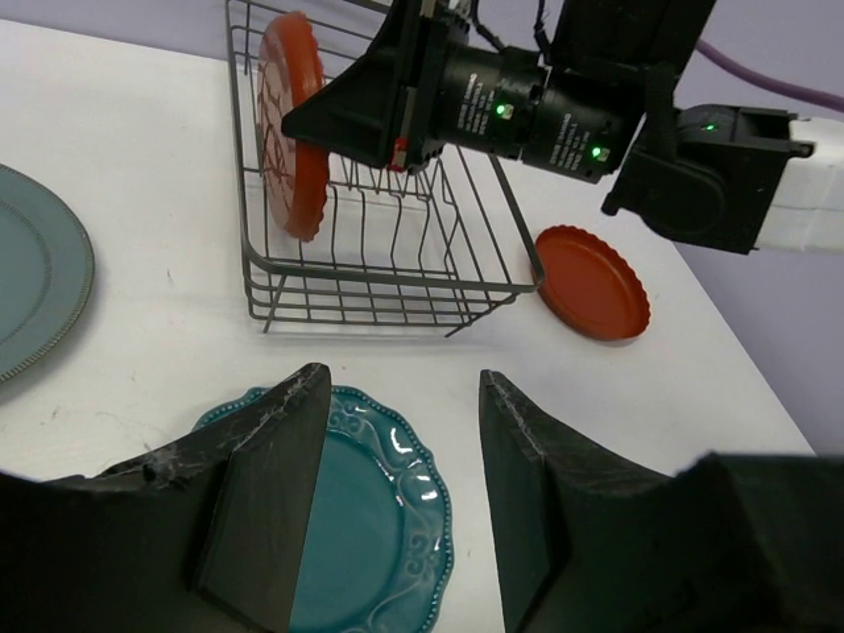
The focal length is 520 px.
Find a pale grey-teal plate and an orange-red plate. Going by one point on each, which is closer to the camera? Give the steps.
Pale grey-teal plate: pixel (45, 244), depth ≈ 37.8 cm
Orange-red plate: pixel (590, 289), depth ≈ 64.9 cm
Compare the depths: 37.8 < 64.9
Closer: pale grey-teal plate
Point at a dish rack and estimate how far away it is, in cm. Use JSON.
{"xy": [412, 251], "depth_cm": 55.2}
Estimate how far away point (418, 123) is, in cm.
29.3
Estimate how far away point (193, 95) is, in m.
0.547
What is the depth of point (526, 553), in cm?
7.7
